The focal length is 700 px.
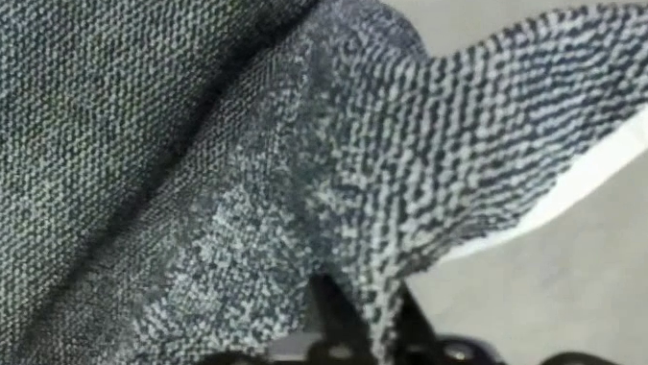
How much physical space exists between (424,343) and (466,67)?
0.232 ft

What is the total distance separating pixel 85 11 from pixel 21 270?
11.4cm

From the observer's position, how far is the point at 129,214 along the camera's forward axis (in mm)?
312

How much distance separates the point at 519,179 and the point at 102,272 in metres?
0.198

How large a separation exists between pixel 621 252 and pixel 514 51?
0.406 m

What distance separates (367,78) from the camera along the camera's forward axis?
18.2cm

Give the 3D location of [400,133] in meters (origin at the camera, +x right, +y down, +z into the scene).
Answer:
(0.018, -0.012, 0.173)

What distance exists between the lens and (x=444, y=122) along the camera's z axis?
0.171 m

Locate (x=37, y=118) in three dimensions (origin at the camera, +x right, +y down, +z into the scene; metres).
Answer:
(-0.118, -0.027, 0.283)

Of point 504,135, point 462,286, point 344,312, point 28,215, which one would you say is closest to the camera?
point 344,312

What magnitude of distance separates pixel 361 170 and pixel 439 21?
235 mm

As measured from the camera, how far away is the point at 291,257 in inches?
6.99

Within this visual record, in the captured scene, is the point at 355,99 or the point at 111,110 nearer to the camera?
the point at 355,99

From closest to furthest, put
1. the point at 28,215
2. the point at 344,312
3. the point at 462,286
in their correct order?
the point at 344,312 → the point at 28,215 → the point at 462,286

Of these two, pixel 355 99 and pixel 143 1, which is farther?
pixel 143 1

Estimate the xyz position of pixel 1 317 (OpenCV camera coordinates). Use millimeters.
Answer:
(-143, 59, 295)

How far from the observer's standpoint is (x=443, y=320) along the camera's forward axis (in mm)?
463

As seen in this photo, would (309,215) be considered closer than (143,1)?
Yes

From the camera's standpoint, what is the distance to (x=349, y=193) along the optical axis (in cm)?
17.2

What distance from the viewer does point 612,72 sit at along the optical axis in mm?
170

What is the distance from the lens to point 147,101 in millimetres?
304

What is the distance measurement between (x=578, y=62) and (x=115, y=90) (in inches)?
7.59

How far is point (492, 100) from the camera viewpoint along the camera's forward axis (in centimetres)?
17.0
